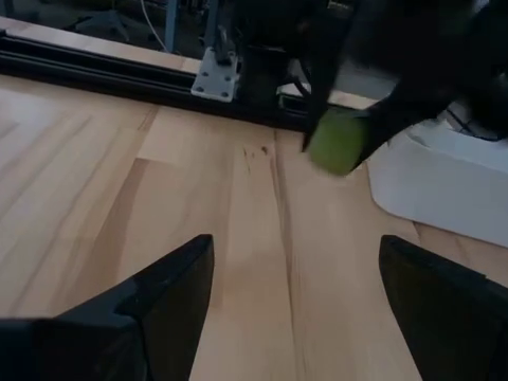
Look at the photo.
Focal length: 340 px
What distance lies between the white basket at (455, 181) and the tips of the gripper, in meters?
0.255 m.
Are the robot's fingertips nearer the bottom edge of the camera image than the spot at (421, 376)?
No.
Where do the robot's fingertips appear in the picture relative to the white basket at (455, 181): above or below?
Below.
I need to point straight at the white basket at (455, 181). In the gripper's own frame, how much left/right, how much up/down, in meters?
Right by 0.156 m; down by 0.040 m.
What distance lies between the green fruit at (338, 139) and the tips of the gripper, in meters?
0.149 m.
